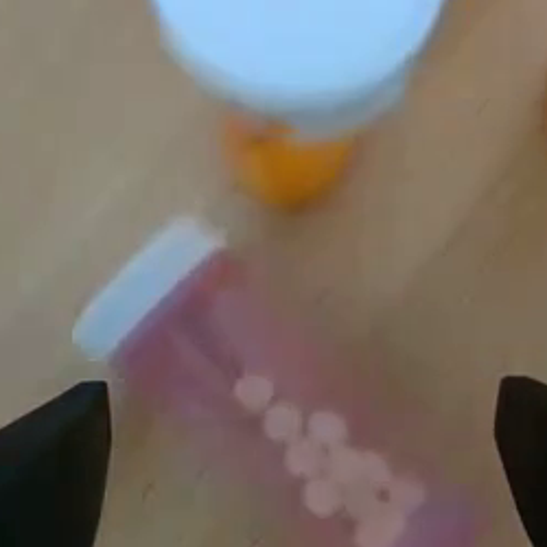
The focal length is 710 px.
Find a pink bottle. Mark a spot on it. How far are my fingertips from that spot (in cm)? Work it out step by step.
Where the fingertips would meet: at (302, 413), depth ≈ 11.0 cm
Pink bottle: at (276, 412), depth ≈ 11.8 cm
Ahead = object depth - fingertip depth = 11.8 - 11.0 = 0.8 cm
Right of the fingertips ≈ -0.3 cm
Down from the fingertips ≈ 0.2 cm
Distance = sqrt(ahead^2 + right^2 + down^2) = sqrt(0.8^2 + (-0.3)^2 + 0.2^2) = 0.9 cm
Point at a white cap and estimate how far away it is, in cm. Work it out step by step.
Position in the image: (189, 241)
Edge pixels: (80, 345), (204, 226)
Apparent span = sqrt((204 - 80)^2 + (345 - 226)^2) = 172 px
Physical span ≈ 2.9 cm
Depth = focal length * physical span / apparent span = 710 * 2.9 / 172 = 12.0 cm
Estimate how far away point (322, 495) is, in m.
0.117
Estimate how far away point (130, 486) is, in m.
0.118
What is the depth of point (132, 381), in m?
0.119
